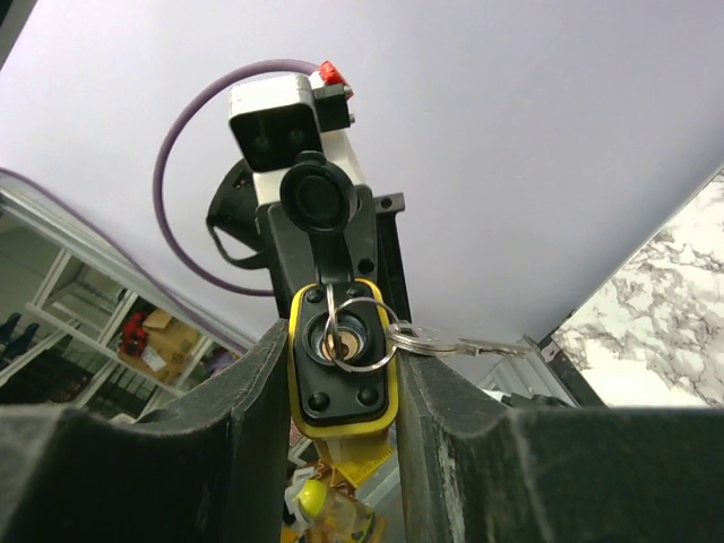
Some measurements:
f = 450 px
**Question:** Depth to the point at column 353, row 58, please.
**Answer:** 24.6 inches

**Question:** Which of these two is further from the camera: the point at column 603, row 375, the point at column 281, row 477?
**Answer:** The point at column 603, row 375

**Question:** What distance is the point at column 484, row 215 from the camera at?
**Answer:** 28.4 inches

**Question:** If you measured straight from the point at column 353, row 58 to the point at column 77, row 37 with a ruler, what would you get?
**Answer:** 14.6 inches

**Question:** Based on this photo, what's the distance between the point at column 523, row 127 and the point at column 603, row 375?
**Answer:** 14.9 inches

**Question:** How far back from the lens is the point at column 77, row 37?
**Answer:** 23.1 inches

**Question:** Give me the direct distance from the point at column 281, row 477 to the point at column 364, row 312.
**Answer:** 1.9 inches

